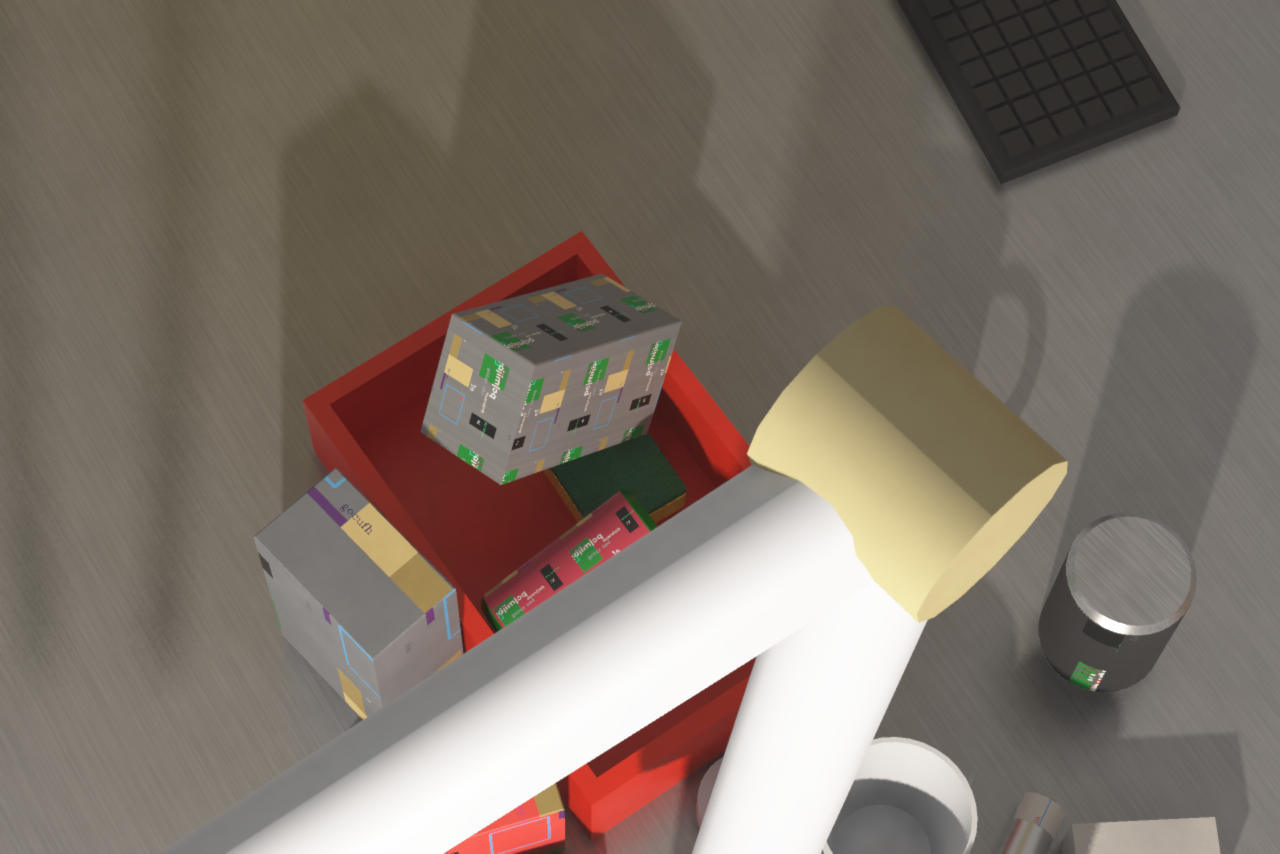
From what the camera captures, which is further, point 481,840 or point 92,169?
point 92,169

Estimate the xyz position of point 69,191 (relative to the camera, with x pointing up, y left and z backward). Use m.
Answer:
(0.151, 0.366, -1.736)

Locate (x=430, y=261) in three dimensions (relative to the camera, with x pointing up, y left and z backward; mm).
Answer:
(105, 133, -1721)

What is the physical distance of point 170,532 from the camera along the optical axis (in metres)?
1.642

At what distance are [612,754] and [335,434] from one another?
0.248 m

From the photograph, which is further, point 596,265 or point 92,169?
point 92,169

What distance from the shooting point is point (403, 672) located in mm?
1498

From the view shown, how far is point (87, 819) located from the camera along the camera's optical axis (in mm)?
1568

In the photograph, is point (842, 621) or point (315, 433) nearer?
point (842, 621)

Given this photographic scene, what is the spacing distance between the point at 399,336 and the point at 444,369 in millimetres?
177

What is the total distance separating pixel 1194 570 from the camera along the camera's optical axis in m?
1.531

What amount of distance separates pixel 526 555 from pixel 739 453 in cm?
14.9

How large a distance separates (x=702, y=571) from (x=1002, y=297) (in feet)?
3.007

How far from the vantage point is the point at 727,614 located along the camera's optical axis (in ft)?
2.743

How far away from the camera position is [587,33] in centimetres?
179.2

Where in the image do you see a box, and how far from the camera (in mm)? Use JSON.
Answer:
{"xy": [549, 376], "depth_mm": 1504}

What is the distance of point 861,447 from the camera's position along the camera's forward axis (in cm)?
81.1

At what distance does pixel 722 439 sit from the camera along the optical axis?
1593mm
